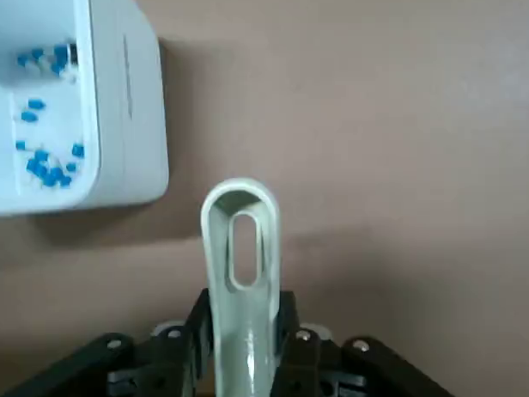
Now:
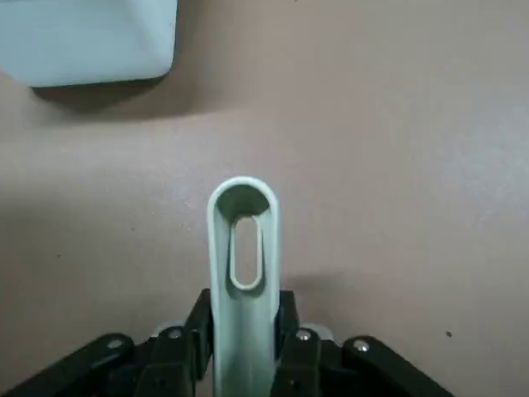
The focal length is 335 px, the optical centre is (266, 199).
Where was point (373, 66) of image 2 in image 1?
[379, 178]
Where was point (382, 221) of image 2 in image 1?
hidden
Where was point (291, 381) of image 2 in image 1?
on the gripper
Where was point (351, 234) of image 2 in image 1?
hidden
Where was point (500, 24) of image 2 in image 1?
[516, 124]
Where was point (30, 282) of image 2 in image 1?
out of view
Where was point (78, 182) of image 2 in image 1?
[94, 310]
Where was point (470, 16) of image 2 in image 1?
[486, 113]
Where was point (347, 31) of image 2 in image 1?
[354, 132]
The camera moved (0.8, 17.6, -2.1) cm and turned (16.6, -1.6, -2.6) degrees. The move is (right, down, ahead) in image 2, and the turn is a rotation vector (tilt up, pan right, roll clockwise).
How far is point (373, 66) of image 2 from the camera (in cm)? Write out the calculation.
In image 1: (379, 178)
Lens distortion: small
Corrected for the turn = (379, 178) rotated by (-16.6, 1.6, 2.6) degrees = (391, 282)
Parallax in y = 282 − 66 = 216 px
Pixels from centre = 282 − 199 = 83 px
Depth = (focal length × move down − pixels from centre × move ahead) ÷ parallax = (335 × 17.6 − 83 × (-2.1)) ÷ 216 = (5896 − (-174.3)) ÷ 216 = 6070.3 ÷ 216 = 28.1 cm
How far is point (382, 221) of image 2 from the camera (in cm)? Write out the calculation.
In image 1: hidden, so can't triangulate
Depth ≈ 24.0 cm
